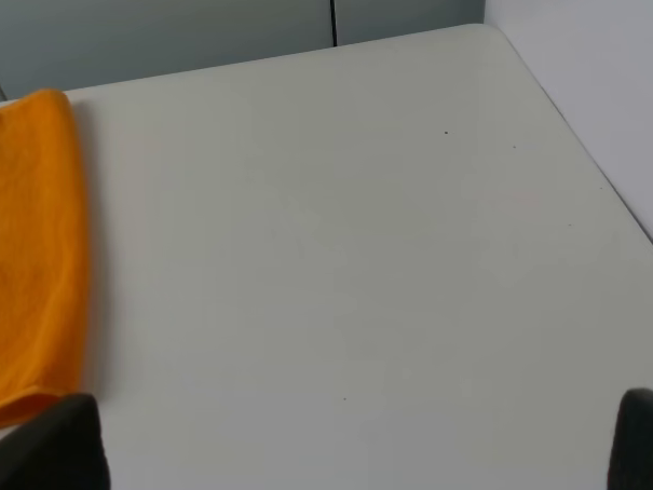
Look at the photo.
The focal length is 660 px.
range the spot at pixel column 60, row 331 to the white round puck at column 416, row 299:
no white round puck visible
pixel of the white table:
column 344, row 231
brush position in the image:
no brush visible
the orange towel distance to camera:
49.3 cm
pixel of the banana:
not in the image
